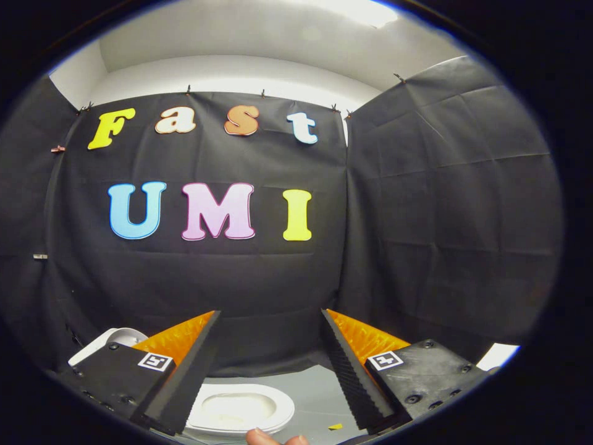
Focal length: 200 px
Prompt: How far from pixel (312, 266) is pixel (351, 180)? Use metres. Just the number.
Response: 0.627

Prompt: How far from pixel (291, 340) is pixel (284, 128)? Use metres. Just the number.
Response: 1.519

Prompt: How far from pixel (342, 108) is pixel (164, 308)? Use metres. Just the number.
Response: 1.925

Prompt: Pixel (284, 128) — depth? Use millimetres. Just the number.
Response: 1075

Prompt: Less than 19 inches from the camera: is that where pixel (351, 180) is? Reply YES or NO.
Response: NO.

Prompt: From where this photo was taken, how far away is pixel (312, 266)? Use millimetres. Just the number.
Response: 1090

